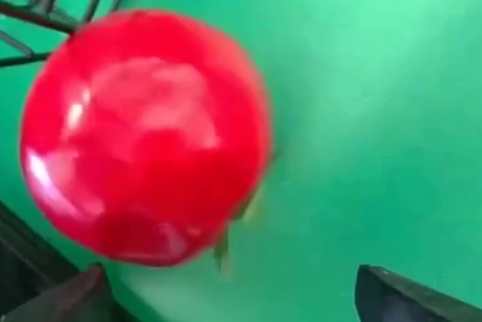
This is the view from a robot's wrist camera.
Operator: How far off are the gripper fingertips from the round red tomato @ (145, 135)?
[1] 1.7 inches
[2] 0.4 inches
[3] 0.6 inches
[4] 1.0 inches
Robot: [1] 1.7 inches
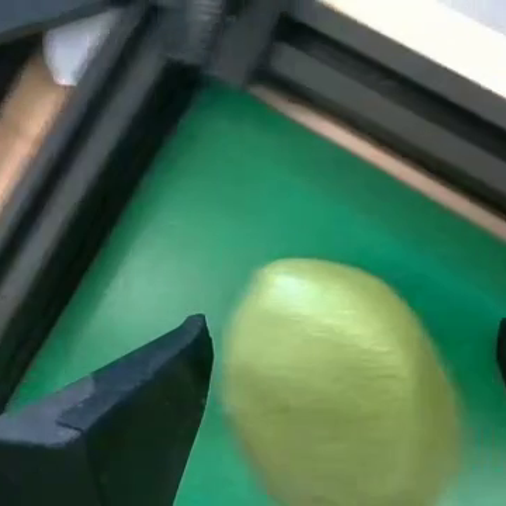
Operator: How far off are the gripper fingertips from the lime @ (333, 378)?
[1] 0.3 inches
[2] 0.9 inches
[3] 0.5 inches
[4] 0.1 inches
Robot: [2] 0.9 inches
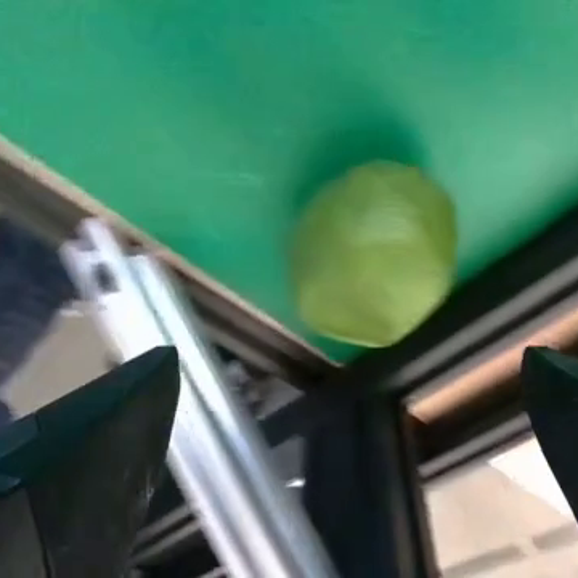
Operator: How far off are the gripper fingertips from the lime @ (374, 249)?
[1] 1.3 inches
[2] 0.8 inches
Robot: [1] 1.3 inches
